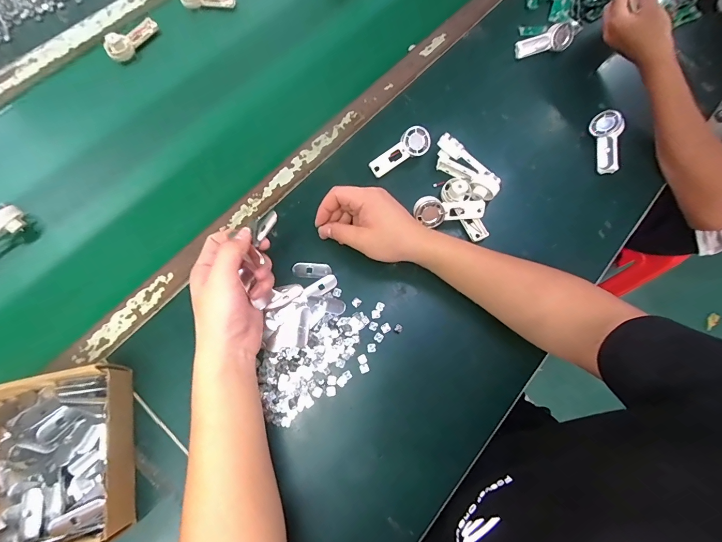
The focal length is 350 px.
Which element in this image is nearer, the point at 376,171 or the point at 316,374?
the point at 316,374

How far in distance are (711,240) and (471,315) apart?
1.875ft

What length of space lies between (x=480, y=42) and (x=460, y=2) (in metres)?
0.134

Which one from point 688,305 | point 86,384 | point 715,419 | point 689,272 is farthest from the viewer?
point 688,305

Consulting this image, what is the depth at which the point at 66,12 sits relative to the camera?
1.898ft

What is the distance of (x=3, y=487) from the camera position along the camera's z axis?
1.186 ft

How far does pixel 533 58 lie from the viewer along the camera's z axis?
571 mm

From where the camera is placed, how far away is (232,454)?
0.320 m

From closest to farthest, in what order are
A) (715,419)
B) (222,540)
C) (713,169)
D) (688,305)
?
(715,419)
(222,540)
(713,169)
(688,305)

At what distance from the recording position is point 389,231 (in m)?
0.413

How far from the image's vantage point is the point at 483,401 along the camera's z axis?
1.371 ft

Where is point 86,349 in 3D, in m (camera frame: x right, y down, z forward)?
(-0.328, 0.094, 0.417)

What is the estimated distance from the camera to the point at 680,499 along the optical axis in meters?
0.194

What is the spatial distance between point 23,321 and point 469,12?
814 mm

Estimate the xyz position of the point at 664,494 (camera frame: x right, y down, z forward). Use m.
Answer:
(0.177, 0.130, 0.203)

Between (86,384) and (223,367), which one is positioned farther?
(86,384)

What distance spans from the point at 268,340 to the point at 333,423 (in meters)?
0.125

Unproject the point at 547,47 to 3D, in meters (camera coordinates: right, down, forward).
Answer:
(0.291, -0.348, 0.543)

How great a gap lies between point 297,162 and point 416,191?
17.6 centimetres

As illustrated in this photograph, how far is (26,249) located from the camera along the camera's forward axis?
18.54 inches

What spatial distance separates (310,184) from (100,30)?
17.70 inches

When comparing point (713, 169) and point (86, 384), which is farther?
point (713, 169)

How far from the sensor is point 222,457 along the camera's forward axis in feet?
1.037
